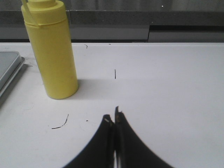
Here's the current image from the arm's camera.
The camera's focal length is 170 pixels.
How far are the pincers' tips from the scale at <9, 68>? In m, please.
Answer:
0.31 m
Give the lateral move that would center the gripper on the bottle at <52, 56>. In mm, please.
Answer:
left: 95 mm
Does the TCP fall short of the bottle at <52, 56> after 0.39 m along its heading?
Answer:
no
